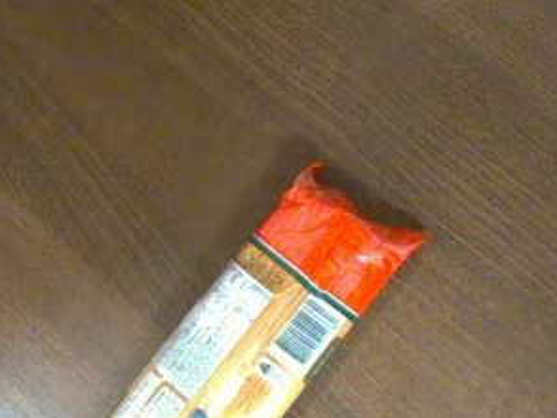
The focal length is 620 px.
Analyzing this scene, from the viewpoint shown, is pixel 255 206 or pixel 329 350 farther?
pixel 255 206

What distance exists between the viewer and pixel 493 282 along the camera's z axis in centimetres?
38.0

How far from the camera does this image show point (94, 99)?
1.471 ft

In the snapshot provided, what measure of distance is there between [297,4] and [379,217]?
6.35 inches

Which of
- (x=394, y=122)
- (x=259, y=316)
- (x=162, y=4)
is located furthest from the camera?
(x=162, y=4)

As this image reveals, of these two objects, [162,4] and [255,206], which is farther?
[162,4]

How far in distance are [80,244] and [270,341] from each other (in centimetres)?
15.6

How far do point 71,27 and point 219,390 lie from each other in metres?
0.284

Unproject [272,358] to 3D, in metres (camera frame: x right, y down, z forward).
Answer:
(-0.003, 0.089, 0.362)

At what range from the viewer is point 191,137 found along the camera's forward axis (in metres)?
0.431

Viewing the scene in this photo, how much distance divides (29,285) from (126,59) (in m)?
0.172

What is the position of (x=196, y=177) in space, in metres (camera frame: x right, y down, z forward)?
(-0.055, -0.021, 0.425)

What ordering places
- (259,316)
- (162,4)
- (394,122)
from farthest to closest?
(162,4), (394,122), (259,316)

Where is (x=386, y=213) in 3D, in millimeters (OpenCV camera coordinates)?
(70, 3, 399)

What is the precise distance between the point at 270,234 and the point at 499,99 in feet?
0.574

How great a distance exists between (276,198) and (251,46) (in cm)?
11.0

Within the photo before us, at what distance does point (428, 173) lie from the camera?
1.315ft

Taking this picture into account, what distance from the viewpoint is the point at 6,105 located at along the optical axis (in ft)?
1.503

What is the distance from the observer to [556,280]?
37.5 cm

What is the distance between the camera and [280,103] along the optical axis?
0.426m

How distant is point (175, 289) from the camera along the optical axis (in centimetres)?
41.1

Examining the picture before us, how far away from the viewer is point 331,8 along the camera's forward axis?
1.426 feet

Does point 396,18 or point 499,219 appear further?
point 396,18
